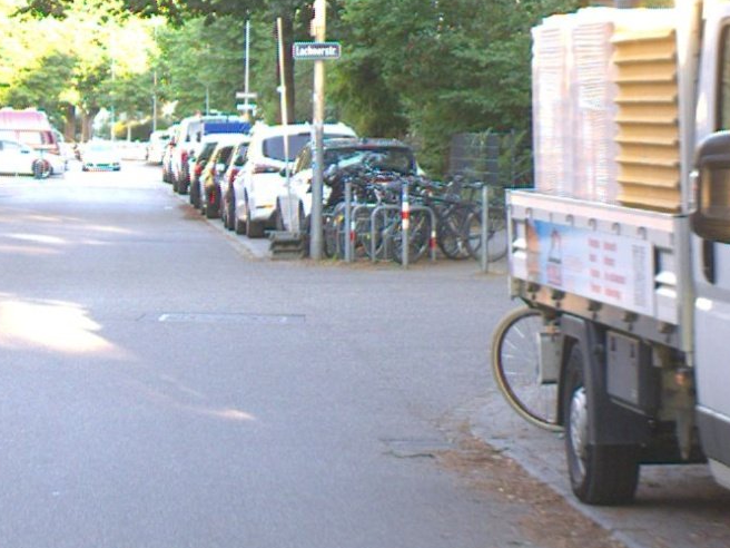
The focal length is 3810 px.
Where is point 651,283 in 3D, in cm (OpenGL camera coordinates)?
(112, -4, -1505)

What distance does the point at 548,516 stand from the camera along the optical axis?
1625cm

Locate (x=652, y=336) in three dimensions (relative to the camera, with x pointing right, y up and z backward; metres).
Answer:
(1.15, -0.25, -15.34)

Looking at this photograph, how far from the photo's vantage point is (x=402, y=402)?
75.3 feet

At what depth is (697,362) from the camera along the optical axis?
48.9ft

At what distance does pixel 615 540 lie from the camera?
49.7ft

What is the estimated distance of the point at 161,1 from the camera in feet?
238

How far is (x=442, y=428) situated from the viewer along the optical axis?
21.1 meters

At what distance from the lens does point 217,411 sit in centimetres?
2166

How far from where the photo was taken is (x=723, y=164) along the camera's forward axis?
1388 cm

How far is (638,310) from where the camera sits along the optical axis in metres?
15.9
